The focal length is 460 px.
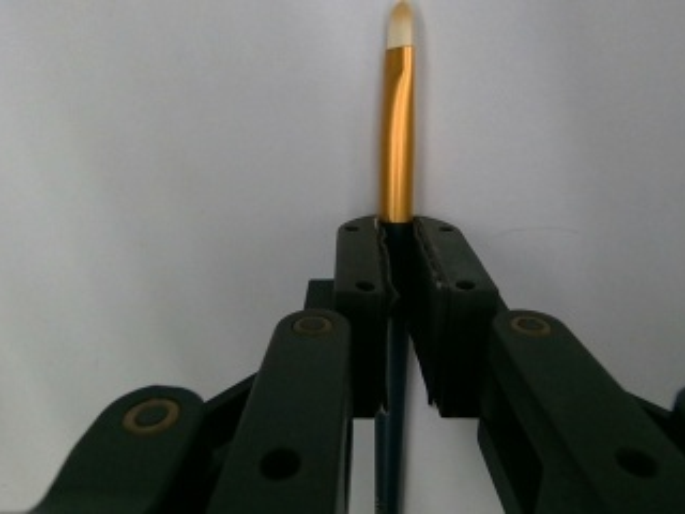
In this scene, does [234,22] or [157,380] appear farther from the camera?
[157,380]

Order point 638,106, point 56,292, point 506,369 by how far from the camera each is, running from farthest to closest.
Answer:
point 56,292
point 638,106
point 506,369

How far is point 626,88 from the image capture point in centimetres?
9.1

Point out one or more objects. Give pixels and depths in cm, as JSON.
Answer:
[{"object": "gold-ferruled brush", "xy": [397, 129], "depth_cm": 9.7}]

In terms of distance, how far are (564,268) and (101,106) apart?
0.362 feet

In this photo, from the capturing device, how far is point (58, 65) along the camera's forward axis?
0.106 metres

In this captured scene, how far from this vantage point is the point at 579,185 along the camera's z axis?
0.096 m

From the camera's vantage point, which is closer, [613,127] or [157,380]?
[613,127]

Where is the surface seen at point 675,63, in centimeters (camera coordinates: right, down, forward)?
(6.6, -3.8, 8.8)

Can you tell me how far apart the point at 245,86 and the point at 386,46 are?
0.103 feet

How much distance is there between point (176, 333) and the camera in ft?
0.389

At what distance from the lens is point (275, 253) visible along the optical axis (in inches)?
4.32

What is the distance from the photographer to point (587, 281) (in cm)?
10.1

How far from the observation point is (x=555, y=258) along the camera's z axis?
101mm

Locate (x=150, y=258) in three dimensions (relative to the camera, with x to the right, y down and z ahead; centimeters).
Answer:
(-4.6, 0.0, 11.4)

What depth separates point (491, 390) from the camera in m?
0.071

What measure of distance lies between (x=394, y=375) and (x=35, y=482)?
0.373ft

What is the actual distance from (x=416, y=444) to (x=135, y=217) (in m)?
0.088
